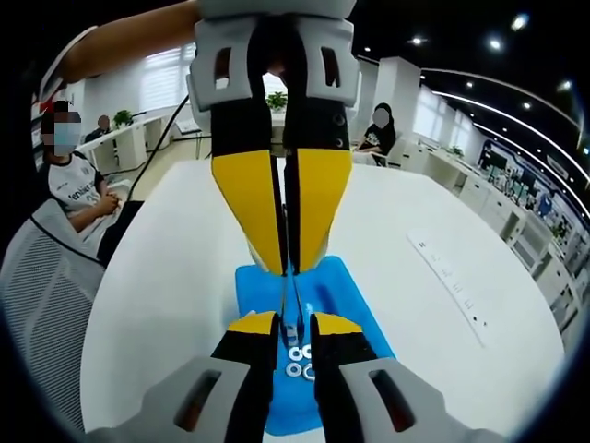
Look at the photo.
Prompt: the camera and pixel 410,208 more than 27 inches apart? Return a boolean.
Response: False

Prompt: How far would I have to move to get from pixel 325,227 to pixel 410,208 in a straight line?
Response: 20.7 inches

Prompt: Compute the depth of pixel 241,272 in camera coordinates.
Response: 7.5 inches

Prompt: Judging by depth only, is pixel 421,101 nearer to the viewer than pixel 245,218? Return a boolean.
Response: False

Prompt: What's the length of the vector from pixel 241,272 to pixel 245,218?
Response: 5.6 inches

Prompt: Could you estimate how far pixel 256,331 is from the camera?
Response: 3.1 inches

Prompt: What's the range from the camera to pixel 325,227?
Response: 2.8 inches

Prompt: Not the pixel distance, the real one: how far is pixel 286,388 from pixel 256,331?
Response: 4.8 inches

